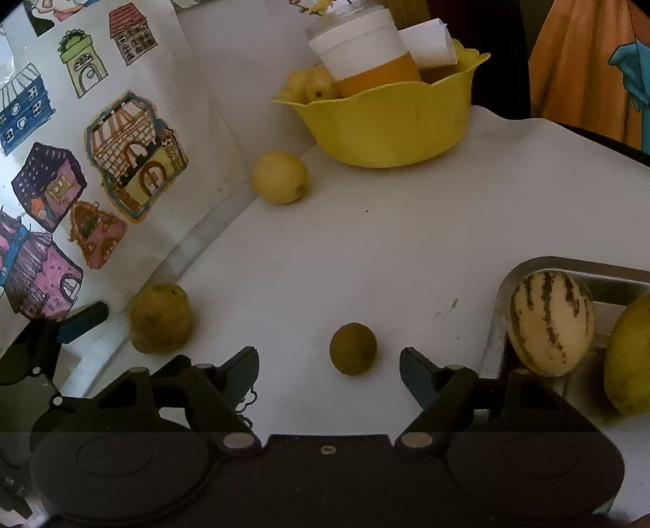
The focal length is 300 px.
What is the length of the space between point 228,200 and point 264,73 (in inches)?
6.05

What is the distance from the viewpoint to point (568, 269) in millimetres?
145

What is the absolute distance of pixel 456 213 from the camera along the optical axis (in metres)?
0.224

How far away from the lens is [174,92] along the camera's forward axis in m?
0.214

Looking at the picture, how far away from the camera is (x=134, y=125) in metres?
0.198

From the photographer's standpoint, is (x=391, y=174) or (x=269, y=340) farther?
(x=391, y=174)

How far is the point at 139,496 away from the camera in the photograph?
34 mm

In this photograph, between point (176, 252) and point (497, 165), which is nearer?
point (497, 165)

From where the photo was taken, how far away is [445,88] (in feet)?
0.621

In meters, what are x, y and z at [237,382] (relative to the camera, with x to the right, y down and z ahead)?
(-0.035, 0.039, 0.109)

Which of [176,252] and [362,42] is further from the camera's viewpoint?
[176,252]

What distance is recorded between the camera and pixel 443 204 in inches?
9.24

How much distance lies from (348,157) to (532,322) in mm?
226

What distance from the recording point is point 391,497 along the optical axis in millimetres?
40

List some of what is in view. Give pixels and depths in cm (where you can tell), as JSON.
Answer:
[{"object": "small brown fruit", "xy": [352, 348], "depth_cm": 16.3}, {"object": "tray", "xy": [528, 268]}]

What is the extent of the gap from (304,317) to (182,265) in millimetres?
157

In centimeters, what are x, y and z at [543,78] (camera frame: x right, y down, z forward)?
(38.5, -36.2, 34.7)

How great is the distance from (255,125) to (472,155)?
0.232 m
